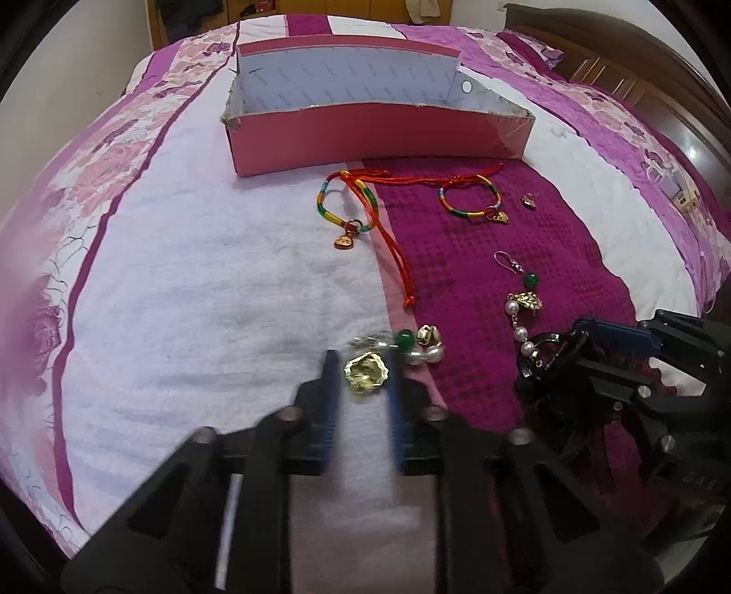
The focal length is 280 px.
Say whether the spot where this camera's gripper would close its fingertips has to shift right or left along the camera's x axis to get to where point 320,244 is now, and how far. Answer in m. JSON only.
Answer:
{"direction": "left", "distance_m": 0.020}

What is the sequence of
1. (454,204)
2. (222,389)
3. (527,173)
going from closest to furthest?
(222,389), (454,204), (527,173)

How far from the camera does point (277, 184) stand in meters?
0.170

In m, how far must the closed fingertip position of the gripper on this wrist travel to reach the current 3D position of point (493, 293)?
0.077

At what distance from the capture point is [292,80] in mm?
242

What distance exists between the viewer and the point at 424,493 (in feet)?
0.285

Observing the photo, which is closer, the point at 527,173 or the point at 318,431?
the point at 318,431

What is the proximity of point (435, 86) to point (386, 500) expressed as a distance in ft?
1.355

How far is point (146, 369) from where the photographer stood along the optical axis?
9.8 cm

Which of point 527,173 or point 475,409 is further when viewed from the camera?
point 527,173

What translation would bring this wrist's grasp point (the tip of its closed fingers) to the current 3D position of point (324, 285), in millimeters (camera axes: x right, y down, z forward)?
(-17, -37, 0)

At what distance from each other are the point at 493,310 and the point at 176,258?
0.172m

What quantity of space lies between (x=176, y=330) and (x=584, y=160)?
474 mm

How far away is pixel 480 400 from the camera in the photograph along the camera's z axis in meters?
0.108

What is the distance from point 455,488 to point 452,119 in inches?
8.63

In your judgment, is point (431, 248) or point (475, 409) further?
point (431, 248)

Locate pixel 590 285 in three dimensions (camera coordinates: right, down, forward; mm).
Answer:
(157, -4, 143)

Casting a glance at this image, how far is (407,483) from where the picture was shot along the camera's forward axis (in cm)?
8.9

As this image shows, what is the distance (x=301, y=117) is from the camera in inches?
5.85

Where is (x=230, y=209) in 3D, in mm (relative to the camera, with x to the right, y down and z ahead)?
(-80, -50, 154)

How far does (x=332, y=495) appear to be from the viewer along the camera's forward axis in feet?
0.277

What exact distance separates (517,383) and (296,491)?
106mm

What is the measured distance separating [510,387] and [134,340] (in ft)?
0.599

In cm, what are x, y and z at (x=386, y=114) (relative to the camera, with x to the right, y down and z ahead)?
(1.7, -11.8, 16.0)

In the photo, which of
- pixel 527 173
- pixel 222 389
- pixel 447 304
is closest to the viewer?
pixel 222 389

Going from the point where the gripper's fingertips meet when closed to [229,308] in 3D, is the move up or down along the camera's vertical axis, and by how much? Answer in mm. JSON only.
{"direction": "up", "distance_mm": 27}

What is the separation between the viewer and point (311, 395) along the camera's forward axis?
0.278 ft
